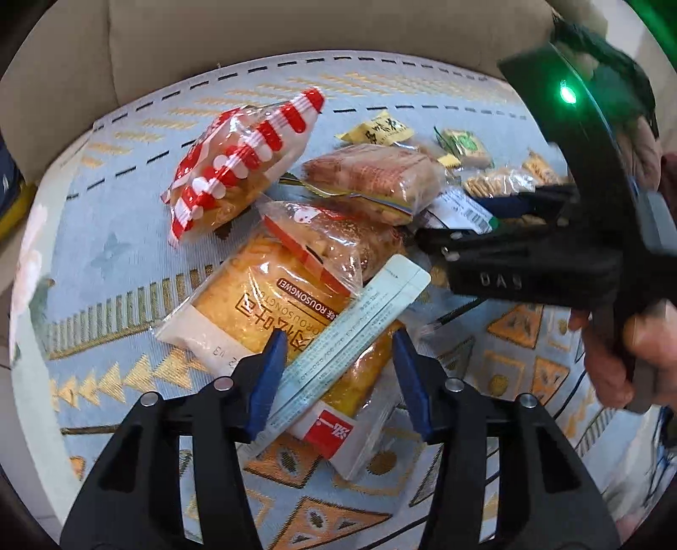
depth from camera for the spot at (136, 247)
~0.147 m
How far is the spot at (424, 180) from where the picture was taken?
~0.135 m
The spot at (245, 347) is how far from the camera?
~0.114 m
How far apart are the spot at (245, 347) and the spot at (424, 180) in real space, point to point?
~0.129 m
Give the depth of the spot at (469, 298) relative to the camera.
~0.168 m
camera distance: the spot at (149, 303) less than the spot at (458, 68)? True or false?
true
